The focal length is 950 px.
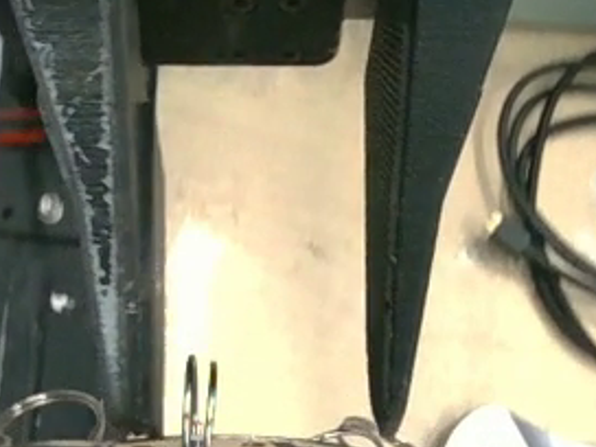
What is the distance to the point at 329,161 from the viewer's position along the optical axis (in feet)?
1.76

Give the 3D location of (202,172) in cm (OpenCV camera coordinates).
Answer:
(-5.3, -2.7, 51.5)

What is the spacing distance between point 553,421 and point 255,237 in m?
0.18

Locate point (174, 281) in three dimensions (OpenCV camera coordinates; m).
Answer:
(-0.065, 0.030, 0.487)

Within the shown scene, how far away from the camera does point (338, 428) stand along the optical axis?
47.3cm

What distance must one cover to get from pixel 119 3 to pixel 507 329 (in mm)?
414

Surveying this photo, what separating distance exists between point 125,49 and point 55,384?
0.34m

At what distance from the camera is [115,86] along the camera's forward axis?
137mm

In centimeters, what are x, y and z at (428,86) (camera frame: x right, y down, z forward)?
(1.8, -1.9, 13.9)

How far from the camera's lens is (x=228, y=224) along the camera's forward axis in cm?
50.6

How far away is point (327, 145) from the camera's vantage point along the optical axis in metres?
0.54

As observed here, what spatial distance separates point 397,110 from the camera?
142mm

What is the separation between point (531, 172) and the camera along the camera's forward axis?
0.55m

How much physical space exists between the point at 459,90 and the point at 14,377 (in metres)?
0.35

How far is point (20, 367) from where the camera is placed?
44.6cm

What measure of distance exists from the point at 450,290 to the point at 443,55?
39.1 cm

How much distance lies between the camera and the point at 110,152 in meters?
0.14
